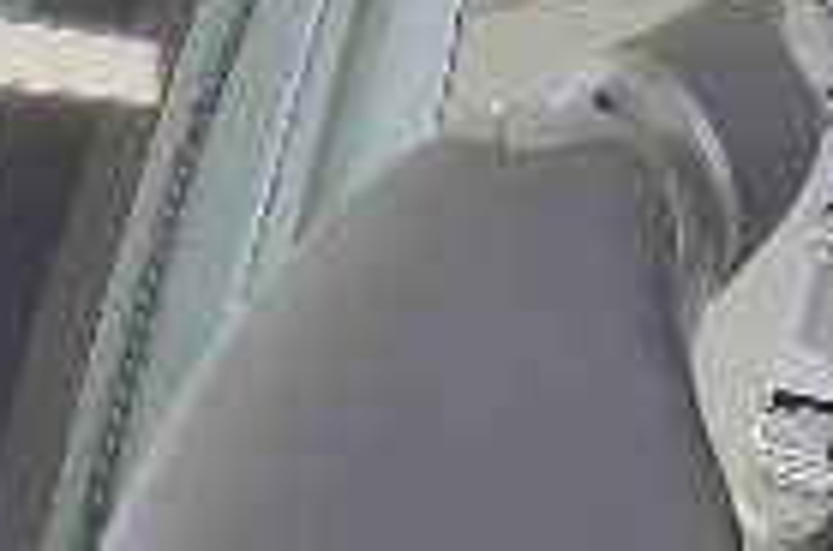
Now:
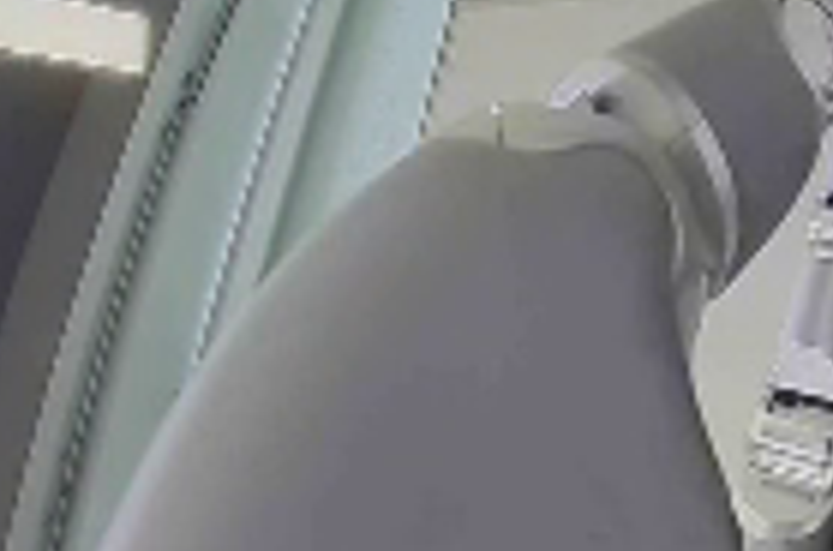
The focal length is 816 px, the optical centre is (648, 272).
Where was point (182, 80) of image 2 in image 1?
[194, 108]
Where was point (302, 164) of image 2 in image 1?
[317, 183]
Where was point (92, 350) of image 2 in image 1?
[116, 380]
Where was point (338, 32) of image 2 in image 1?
[347, 50]
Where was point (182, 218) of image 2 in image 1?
[200, 244]
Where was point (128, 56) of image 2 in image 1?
[140, 86]
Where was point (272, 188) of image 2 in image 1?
[288, 209]
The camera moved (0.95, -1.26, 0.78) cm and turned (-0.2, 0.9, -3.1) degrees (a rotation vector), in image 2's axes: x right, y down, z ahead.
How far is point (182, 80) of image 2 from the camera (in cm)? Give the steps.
Match in image 1: (194, 108)
Lens distortion: too large to triangulate
Depth ≈ 156.0 cm
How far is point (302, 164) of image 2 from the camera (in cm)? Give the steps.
Match in image 1: (317, 183)
Lens distortion: too large to triangulate
Depth ≈ 169.5 cm
